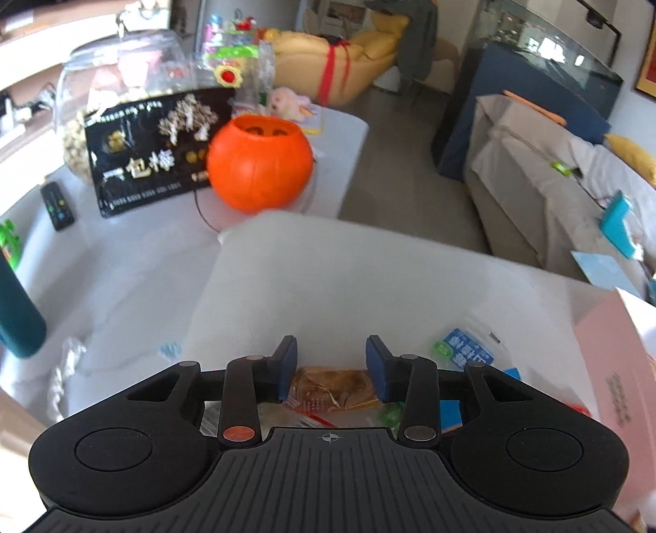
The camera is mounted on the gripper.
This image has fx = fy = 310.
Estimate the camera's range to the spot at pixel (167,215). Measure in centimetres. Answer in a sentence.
The spot at pixel (167,215) has a depth from the camera of 39.6 centimetres.

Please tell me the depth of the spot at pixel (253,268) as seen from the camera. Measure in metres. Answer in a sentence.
In camera coordinates, the spot at pixel (253,268) has a depth of 0.210 metres.

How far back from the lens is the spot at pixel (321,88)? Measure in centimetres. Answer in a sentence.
The distance between the lens and the spot at pixel (321,88) is 135.9 centimetres.

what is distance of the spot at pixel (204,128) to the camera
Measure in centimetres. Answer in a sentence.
Seen from the camera, the spot at pixel (204,128) lies at a depth of 40.4 centimetres.

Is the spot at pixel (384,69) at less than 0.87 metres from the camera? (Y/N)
N.

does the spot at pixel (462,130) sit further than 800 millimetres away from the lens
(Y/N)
Y.

